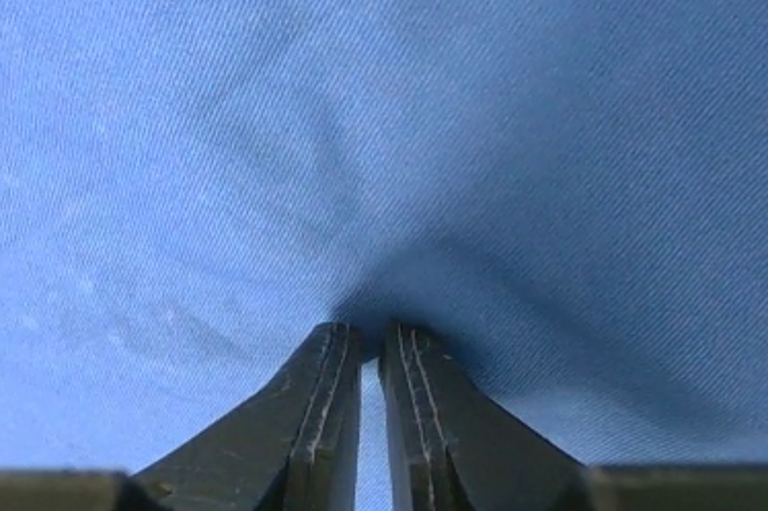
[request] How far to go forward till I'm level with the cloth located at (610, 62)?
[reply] 0.6 cm
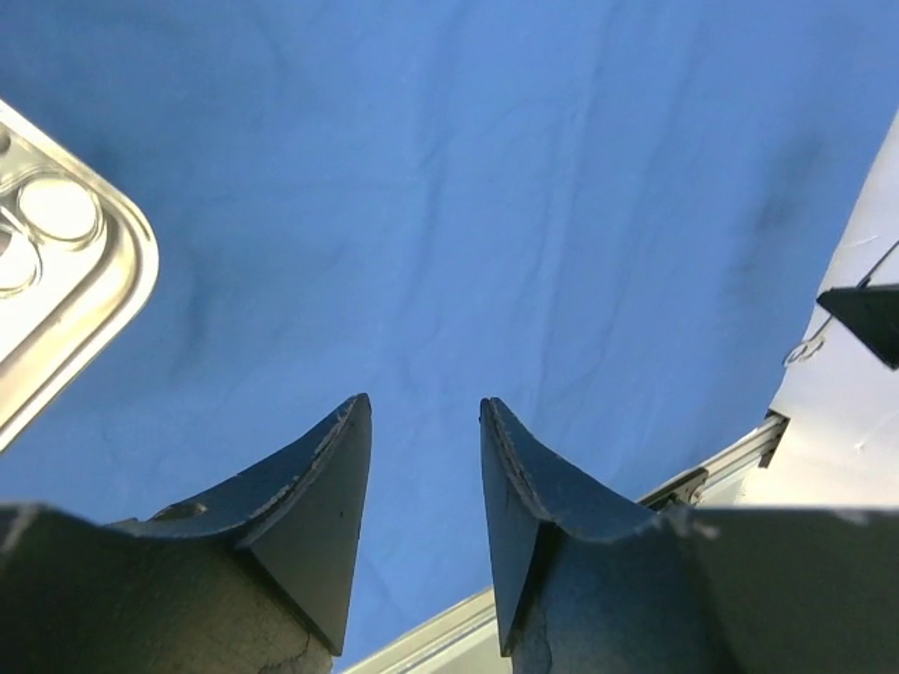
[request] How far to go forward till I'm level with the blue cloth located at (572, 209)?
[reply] 22.1 cm
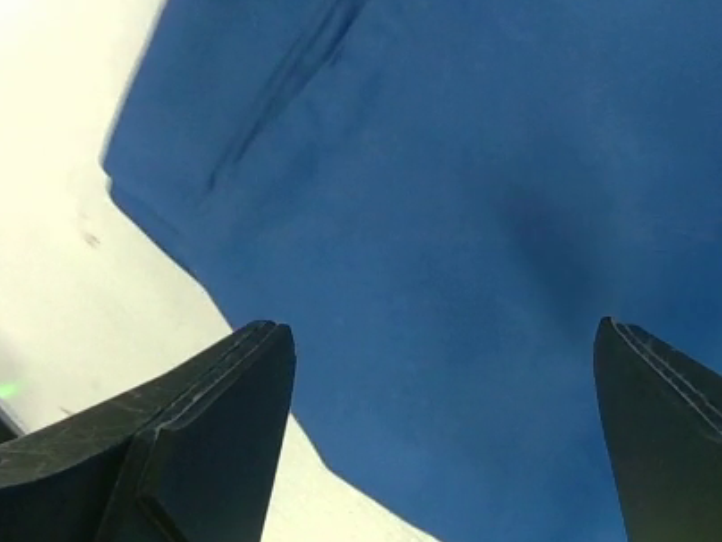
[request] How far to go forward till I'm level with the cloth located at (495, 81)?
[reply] 9.1 cm
